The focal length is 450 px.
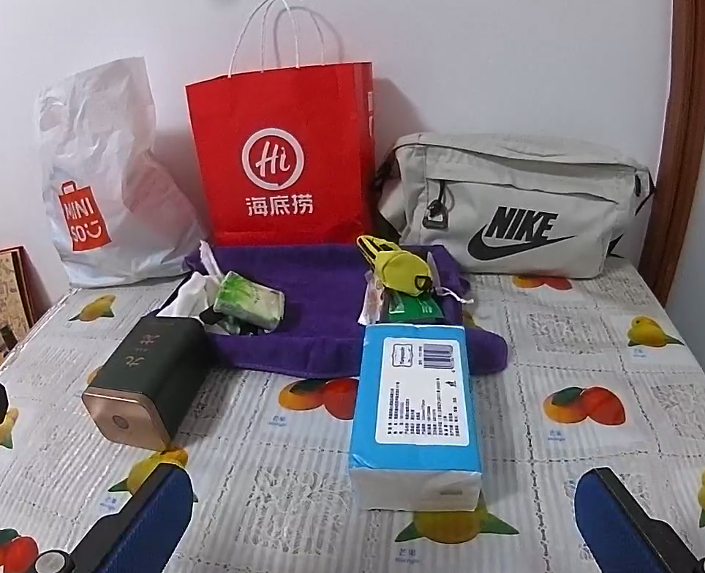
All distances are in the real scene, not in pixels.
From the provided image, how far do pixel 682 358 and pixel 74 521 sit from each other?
636mm

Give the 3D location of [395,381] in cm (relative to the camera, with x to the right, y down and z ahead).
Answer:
(3.2, 7.2, 33.7)

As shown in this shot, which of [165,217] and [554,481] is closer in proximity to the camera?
[554,481]

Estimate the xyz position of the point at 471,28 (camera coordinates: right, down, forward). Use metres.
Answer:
(0.163, -0.382, 0.564)

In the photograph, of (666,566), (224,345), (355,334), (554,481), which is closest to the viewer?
(666,566)

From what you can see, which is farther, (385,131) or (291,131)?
(385,131)

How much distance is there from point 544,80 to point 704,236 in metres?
0.348

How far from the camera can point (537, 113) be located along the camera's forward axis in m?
0.612

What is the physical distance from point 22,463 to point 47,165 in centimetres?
40.1

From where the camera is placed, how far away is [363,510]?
0.988 feet

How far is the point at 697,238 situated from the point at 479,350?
0.480m

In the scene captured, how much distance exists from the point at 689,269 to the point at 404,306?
1.729ft

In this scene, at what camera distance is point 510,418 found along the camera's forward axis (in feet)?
1.207

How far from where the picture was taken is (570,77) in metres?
0.576

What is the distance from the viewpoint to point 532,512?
0.282m

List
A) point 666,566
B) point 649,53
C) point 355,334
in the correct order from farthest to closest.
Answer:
1. point 649,53
2. point 355,334
3. point 666,566

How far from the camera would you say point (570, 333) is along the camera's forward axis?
46.9 centimetres

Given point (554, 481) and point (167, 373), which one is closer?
point (554, 481)

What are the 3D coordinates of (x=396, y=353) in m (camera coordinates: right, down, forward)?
(0.036, 0.055, 0.363)

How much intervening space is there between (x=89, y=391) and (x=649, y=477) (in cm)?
48.7

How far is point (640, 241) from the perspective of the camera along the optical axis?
684 mm

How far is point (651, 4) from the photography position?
0.487 metres

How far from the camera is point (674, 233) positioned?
2.025ft
